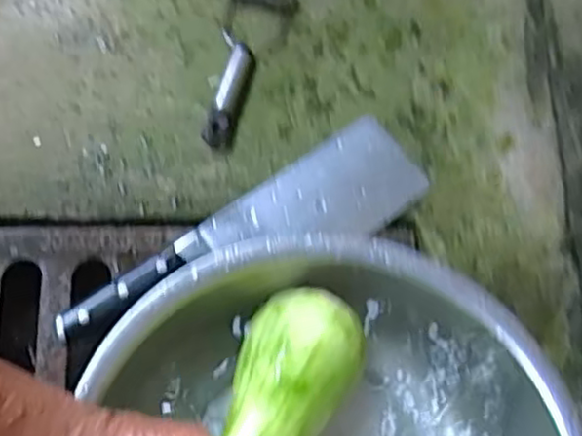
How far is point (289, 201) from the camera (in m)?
0.52
